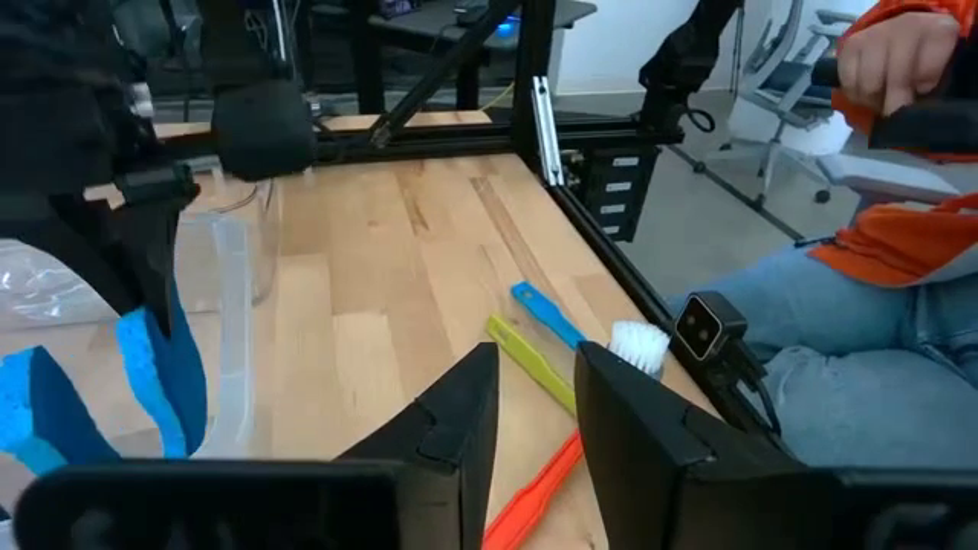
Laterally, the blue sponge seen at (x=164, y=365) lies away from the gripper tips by 17.0 centimeters left.
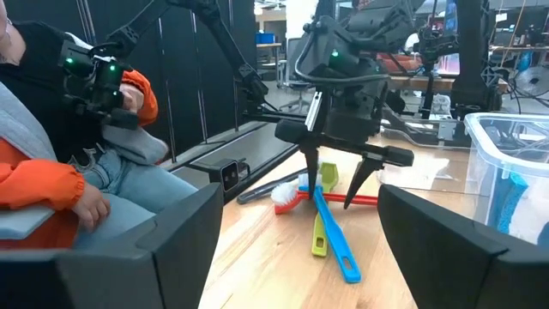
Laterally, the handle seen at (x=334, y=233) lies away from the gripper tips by 6.6 centimeters right.
